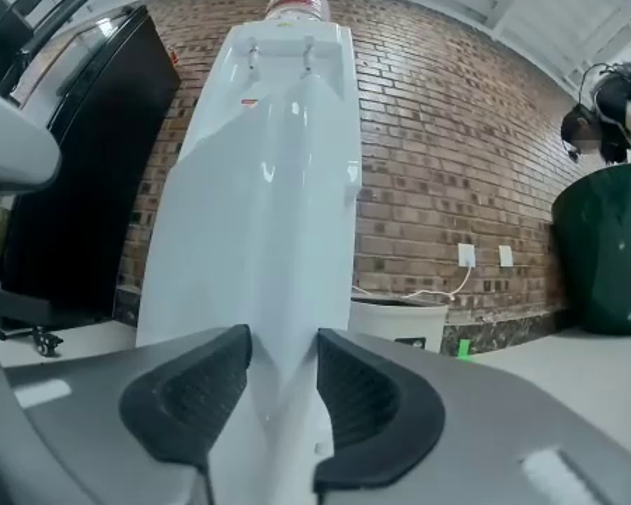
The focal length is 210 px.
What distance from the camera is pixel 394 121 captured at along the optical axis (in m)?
0.790

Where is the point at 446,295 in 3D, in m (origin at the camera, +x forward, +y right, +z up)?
(0.741, 0.486, -0.164)

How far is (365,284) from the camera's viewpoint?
70.0 centimetres

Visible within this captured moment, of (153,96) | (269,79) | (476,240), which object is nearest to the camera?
(269,79)

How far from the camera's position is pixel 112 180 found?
44.7 cm

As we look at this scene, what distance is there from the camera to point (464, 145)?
838 mm

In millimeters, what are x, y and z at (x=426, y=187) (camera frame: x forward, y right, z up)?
(776, 443, 245)

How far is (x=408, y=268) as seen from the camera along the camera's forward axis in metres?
0.729

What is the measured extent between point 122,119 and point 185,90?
1.327 feet

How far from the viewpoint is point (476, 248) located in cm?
78.3

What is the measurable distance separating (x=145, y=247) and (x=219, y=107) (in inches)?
22.35

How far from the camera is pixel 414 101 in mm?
823

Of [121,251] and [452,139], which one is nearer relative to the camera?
[121,251]

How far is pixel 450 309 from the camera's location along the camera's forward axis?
73.9 centimetres

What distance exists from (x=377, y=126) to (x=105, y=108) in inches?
37.79

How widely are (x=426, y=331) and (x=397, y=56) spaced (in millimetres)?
1308

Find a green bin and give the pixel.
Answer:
[617, 246]

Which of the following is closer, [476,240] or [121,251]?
[121,251]
